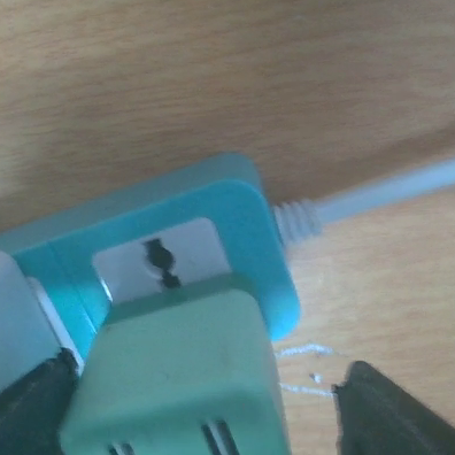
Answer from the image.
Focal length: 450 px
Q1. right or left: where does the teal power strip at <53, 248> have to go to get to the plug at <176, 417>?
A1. right

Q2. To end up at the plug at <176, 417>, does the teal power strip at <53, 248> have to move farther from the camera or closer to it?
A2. closer

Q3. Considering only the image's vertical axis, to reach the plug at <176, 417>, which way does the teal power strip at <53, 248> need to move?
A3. down

